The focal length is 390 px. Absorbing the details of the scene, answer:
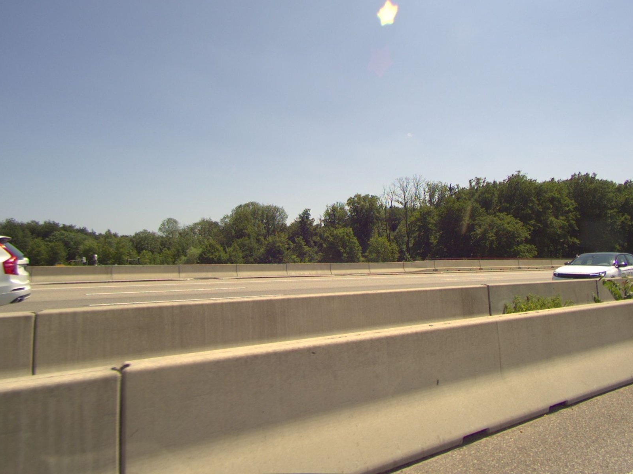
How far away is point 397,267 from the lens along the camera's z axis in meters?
31.2

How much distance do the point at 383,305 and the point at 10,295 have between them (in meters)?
7.14

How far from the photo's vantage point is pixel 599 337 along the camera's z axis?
4397 millimetres

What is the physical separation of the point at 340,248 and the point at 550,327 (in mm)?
74683

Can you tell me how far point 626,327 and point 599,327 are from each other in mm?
714

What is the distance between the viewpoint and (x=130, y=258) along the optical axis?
868 cm

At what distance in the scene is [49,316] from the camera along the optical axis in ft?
26.2

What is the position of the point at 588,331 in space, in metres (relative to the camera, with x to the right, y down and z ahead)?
(2.96, 1.00, 4.30)

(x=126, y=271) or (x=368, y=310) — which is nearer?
(x=368, y=310)

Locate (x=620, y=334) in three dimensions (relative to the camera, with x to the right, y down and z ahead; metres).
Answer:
(3.63, 1.12, 4.71)

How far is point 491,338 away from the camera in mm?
3396

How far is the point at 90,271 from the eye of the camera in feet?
26.6

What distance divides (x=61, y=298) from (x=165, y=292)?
544 centimetres

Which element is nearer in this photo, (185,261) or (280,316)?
(280,316)

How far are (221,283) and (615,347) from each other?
49.4 feet

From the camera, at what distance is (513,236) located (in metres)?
80.0

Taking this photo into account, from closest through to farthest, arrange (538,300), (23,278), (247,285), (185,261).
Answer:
1. (538,300)
2. (23,278)
3. (247,285)
4. (185,261)

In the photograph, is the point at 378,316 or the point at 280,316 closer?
the point at 280,316

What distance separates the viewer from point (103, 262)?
830 centimetres

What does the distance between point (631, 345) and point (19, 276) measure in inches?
392

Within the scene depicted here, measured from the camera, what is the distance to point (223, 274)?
23488 mm

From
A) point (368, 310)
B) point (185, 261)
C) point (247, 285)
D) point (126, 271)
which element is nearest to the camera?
point (368, 310)

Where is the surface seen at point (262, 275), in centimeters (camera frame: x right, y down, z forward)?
(-331, 225, 2355)
